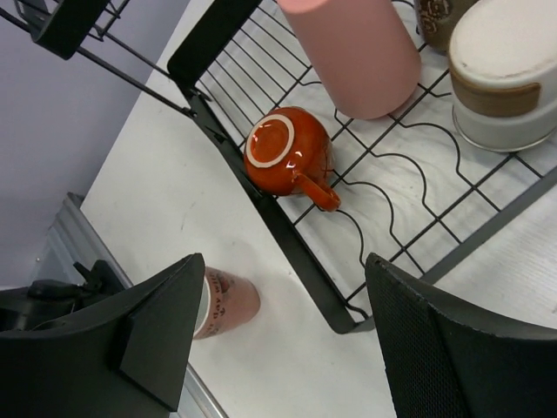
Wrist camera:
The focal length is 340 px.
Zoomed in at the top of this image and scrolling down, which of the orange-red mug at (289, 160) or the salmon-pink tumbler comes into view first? The salmon-pink tumbler.
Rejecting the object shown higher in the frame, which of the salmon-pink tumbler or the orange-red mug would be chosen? The orange-red mug.
